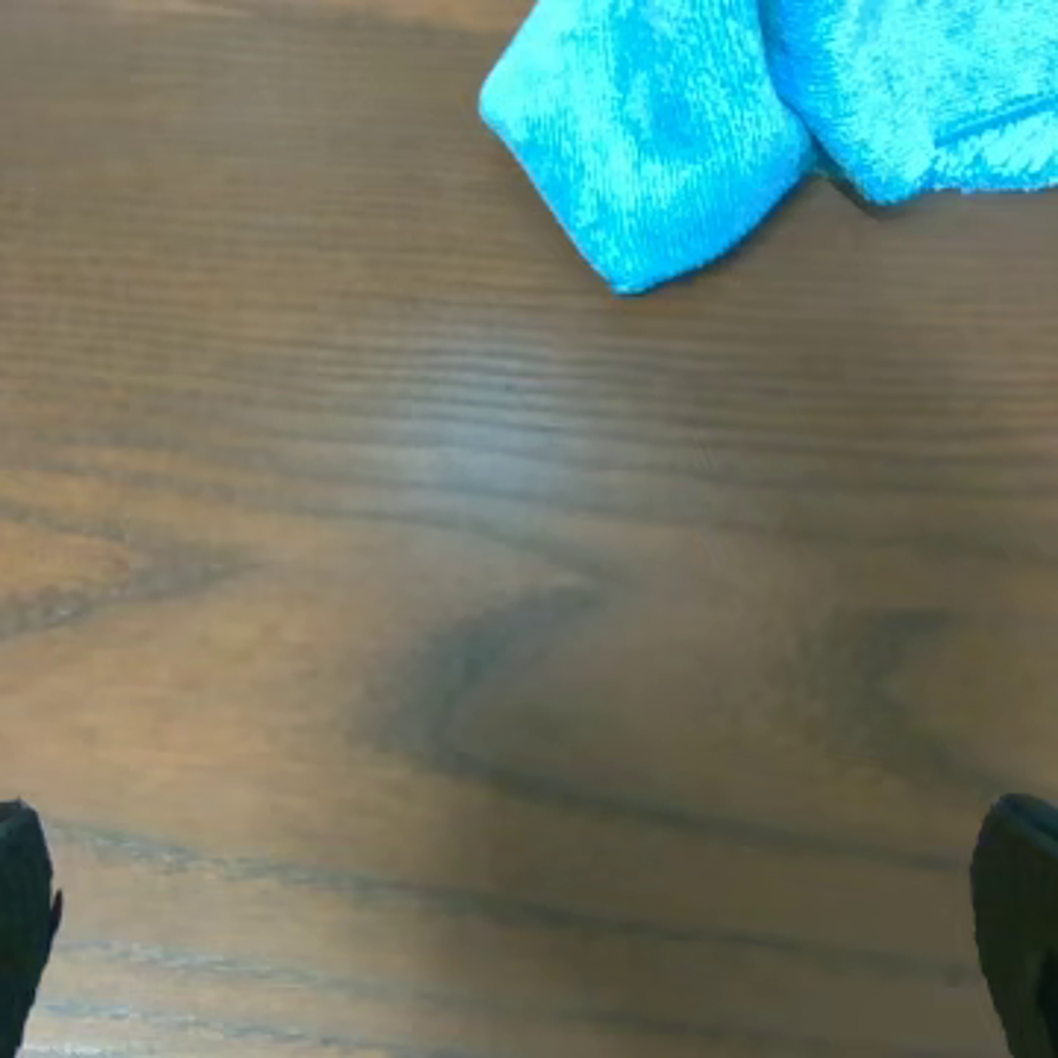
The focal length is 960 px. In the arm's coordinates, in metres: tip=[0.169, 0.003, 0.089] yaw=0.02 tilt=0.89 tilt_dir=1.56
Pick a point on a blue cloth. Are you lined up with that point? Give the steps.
Blue cloth: pixel (665, 104)
Spot straight below the gripper: (477, 934)
Error right in the image ≈ 0.043 m
Error up in the image ≈ 0.190 m
Image right, in the arm's axes = (cos(yaw), sin(yaw)) = (cos(0.02), sin(0.02)) = (1.000, 0.020)
Image up, in the arm's axes = (-sin(yaw), cos(yaw)) = (-0.020, 1.000)
Move = error right × image right + error up × image up = 0.043 × (1.000, 0.020) + 0.190 × (-0.020, 1.000) = (0.039, 0.191) m
New position = tip + move = (0.169, 0.003) + (0.039, 0.191) = (0.208, 0.194) m
Length of the move = √(0.039² + 0.191²) = 0.195 m
Lined up (within 0.02 m)? 0.195 ≥ 0.02, so no
